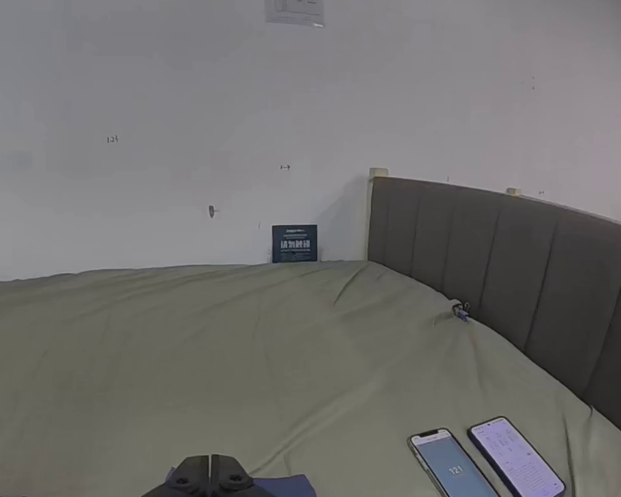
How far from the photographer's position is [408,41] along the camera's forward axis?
134.2 cm

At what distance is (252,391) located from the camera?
495 mm

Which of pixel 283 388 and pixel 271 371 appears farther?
pixel 271 371

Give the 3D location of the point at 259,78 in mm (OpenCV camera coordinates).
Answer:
(-148, -616, 1193)

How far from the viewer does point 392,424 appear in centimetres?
45.5

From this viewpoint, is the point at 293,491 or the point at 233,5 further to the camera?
the point at 233,5

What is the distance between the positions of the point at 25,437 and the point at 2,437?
39mm

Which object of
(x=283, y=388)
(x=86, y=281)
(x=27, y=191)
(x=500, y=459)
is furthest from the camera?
(x=27, y=191)

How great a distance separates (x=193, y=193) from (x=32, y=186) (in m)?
0.60

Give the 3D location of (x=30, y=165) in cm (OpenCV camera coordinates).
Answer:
(-95.7, -34.7, 97.2)

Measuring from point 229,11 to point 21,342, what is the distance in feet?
4.10

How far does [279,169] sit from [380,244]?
0.44m

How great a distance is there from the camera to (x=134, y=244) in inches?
45.61

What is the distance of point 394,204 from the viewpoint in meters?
1.15

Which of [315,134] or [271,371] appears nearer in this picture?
[271,371]

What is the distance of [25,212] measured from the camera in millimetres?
994

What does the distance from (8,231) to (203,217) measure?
757mm

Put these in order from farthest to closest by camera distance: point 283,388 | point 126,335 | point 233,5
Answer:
point 233,5 → point 126,335 → point 283,388

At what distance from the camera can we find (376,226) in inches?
49.96

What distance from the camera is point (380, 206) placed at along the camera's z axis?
4.064ft

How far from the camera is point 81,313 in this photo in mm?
694

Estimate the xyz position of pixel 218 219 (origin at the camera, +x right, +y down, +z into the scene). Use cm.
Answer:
(-32.5, -11.0, 124.7)

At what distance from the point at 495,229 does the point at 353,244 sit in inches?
29.55
